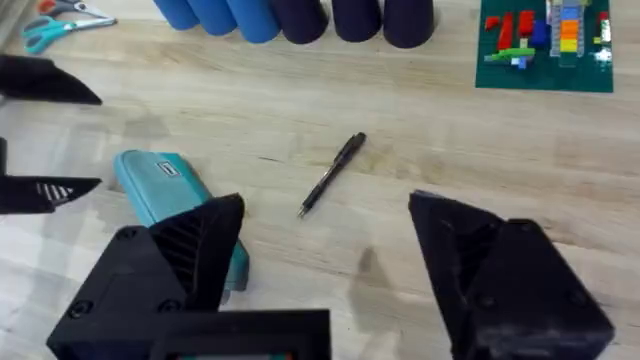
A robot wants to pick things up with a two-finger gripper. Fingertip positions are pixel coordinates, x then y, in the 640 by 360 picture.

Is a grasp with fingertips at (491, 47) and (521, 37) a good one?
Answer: No

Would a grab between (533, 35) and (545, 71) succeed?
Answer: No

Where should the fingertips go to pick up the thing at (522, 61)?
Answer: [[507, 44], [514, 82]]

